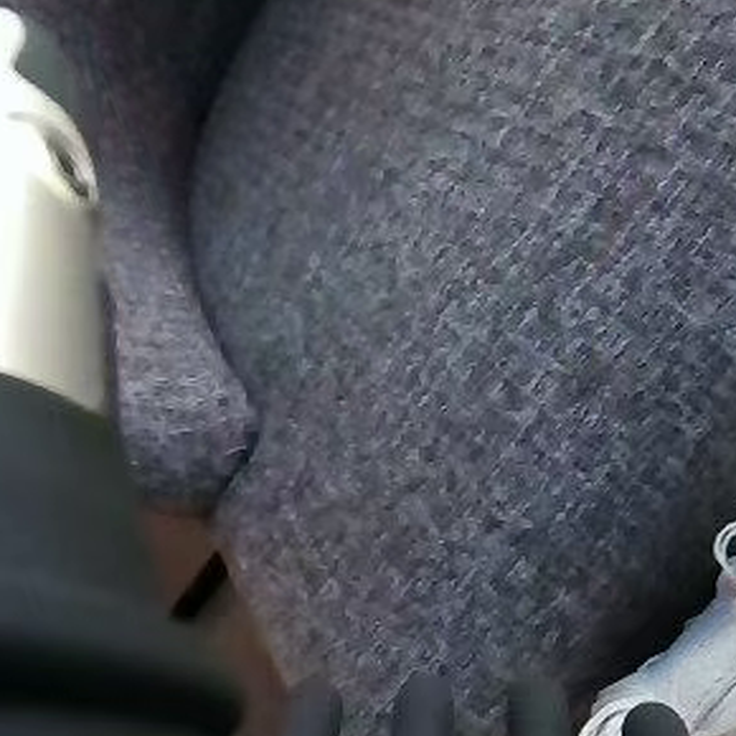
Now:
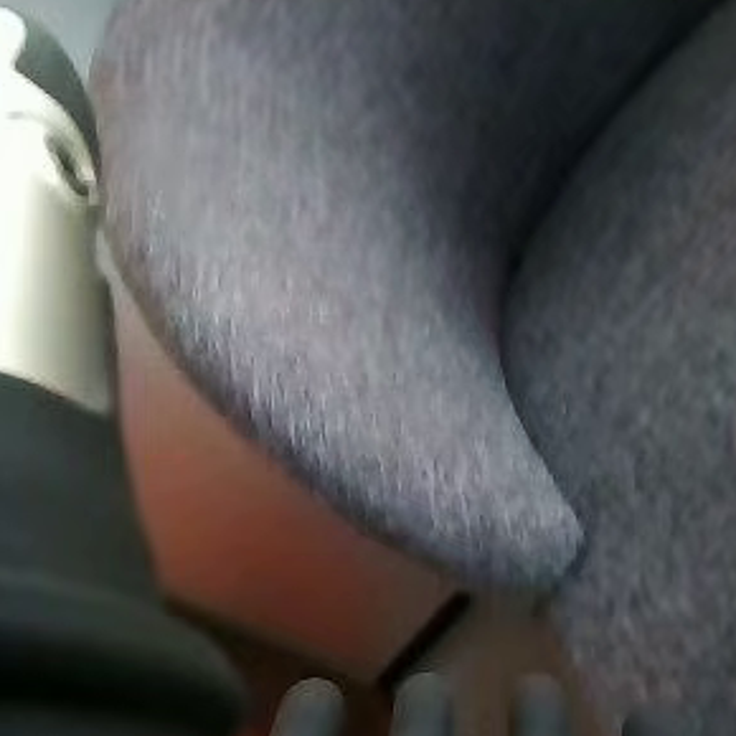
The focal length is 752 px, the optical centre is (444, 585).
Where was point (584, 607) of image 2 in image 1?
[252, 505]
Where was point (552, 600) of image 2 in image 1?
[222, 500]
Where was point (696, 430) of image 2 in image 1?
[363, 269]
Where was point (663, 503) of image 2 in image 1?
[330, 364]
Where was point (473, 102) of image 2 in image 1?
out of view
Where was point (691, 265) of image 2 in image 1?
[364, 74]
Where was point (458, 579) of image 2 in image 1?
hidden
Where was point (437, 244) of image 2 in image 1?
[73, 66]
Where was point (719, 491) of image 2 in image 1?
[383, 338]
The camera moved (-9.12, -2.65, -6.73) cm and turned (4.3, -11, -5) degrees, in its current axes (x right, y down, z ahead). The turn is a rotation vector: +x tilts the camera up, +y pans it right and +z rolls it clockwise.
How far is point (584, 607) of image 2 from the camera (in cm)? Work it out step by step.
Same point in image 1: (252, 505)
Lens distortion: small
Corrected for the turn = (252, 505) rotated by (-4.3, 11, 5) degrees = (406, 554)
Shift in x = 406 - 584 = -178 px
Pixels from centre = 406 - 444 = -38 px
Depth = (focal length · move right - pixels from centre · move ahead) / shift = (752 · (-9.12) - (-38) · (-6.73)) / (-178) = (-6858.24 - 255.74) / (-178) = -7113.98 / (-178) = 40.0 cm
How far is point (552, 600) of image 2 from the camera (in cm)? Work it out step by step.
Same point in image 1: (222, 500)
Lens distortion: small
Corrected for the turn = (222, 500) rotated by (-4.3, 11, 5) degrees = (378, 547)
Shift in x = 378 - 552 = -174 px
Pixels from centre = 378 - 444 = -66 px
Depth = (focal length · move right - pixels from centre · move ahead) / shift = (752 · (-9.12) - (-66) · (-6.73)) / (-174) = (-6858.24 - 444.18) / (-174) = -7302.42 / (-174) = 42.0 cm
